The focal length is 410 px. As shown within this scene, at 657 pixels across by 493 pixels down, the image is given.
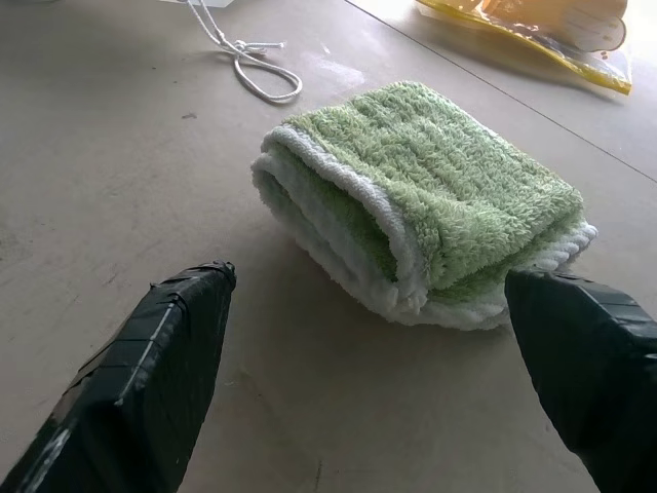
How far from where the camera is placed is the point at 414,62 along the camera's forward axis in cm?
33.6

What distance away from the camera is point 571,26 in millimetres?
380

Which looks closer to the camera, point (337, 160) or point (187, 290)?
point (187, 290)

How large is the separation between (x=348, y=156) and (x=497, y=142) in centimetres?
7.6

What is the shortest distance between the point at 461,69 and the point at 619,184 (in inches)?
6.05

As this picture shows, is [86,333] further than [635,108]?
No

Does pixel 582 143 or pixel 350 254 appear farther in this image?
pixel 582 143

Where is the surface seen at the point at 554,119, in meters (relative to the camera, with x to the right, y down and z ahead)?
(0.185, -0.101, 0.320)

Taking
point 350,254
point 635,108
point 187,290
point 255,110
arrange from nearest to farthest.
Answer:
1. point 187,290
2. point 350,254
3. point 255,110
4. point 635,108

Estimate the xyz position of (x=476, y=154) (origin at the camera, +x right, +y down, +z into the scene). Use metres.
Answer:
(0.071, -0.042, 0.186)

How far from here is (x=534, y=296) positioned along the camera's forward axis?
87 mm

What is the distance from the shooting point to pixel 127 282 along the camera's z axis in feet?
0.549

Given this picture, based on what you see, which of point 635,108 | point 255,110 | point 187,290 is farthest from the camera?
point 635,108

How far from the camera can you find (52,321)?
15.0 cm

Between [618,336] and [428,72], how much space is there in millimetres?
312

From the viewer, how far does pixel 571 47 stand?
38.8 centimetres

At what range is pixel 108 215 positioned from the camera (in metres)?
0.187

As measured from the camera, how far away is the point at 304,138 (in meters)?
0.162

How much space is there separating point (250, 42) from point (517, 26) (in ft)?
0.850

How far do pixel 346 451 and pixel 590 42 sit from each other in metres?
0.445

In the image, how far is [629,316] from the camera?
0.065m

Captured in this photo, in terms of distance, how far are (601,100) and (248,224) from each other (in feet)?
1.124

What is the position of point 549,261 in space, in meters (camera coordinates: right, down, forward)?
(0.084, 0.006, 0.149)
